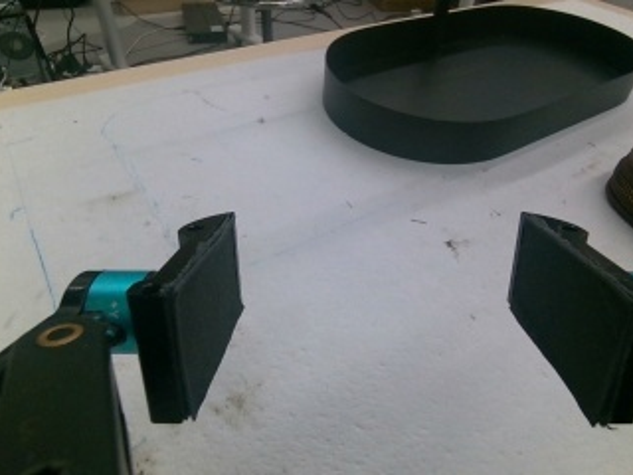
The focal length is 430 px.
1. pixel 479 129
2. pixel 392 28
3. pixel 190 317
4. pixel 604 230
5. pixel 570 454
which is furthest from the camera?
pixel 392 28

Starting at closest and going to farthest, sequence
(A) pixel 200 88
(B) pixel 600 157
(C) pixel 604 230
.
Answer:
(C) pixel 604 230
(B) pixel 600 157
(A) pixel 200 88

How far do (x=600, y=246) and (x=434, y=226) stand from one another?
0.09 meters

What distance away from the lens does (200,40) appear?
6.350ft

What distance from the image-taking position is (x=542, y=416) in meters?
0.15

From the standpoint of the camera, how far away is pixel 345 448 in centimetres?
14.4

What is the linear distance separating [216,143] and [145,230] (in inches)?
3.24

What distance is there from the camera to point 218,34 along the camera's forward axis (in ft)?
6.38

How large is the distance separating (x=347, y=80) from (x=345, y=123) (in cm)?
7.5

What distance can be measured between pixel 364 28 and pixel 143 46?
5.990ft

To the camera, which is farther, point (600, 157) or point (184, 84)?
point (184, 84)

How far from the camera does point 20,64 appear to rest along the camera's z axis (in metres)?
1.27

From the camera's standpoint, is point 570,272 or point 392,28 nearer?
point 570,272

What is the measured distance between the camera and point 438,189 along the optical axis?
9.76 inches

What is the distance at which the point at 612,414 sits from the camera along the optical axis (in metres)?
0.07

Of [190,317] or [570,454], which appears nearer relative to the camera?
[190,317]

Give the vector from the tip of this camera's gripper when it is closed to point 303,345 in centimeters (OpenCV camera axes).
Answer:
(-2.0, 3.6, 5.9)

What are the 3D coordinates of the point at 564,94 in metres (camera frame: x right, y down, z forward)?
(0.209, -0.121, 0.348)

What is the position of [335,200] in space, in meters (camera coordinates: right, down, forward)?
(0.011, -0.020, 0.237)

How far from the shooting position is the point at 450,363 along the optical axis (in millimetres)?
168

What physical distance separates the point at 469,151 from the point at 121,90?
0.812 ft

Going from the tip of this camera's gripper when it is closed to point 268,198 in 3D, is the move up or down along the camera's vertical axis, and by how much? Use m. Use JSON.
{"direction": "up", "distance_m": 0.029}

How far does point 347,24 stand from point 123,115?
217.8cm

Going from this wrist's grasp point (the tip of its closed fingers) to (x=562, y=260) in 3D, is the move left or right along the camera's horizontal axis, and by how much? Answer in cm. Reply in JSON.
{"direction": "right", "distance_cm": 3.5}

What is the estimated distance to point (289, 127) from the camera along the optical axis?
29.0 cm

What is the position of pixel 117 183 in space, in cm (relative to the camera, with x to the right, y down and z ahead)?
(-10.9, -3.0, 24.1)

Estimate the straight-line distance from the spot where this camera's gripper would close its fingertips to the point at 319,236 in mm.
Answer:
105
